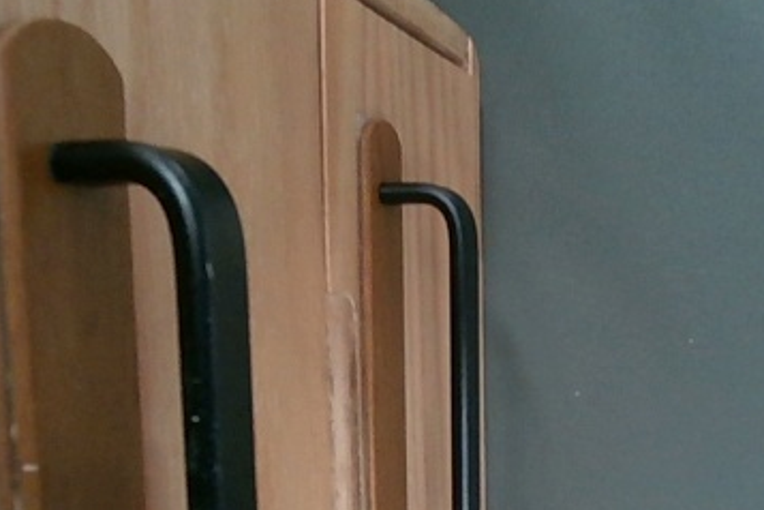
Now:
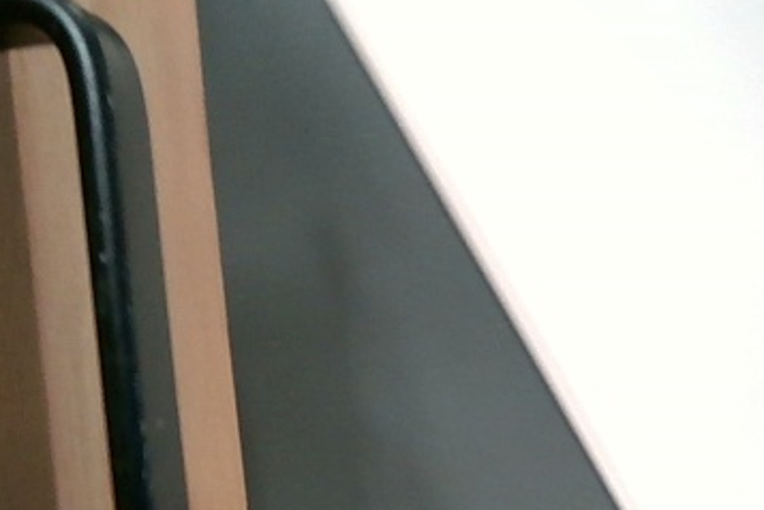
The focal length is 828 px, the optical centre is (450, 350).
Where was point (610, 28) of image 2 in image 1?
out of view
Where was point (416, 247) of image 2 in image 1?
out of view
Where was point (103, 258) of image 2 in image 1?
moved
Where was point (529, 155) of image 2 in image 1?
out of view
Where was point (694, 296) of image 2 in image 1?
out of view
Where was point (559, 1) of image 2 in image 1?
out of view
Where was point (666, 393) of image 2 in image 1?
out of view
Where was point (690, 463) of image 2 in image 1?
out of view
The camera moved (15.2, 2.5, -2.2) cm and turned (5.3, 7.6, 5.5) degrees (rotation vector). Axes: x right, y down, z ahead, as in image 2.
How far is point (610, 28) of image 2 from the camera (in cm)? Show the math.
In image 1: out of view, so can't triangulate
Depth ≈ 36.7 cm
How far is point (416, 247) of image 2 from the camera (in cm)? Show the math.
In image 1: out of view, so can't triangulate
Depth ≈ 39.4 cm
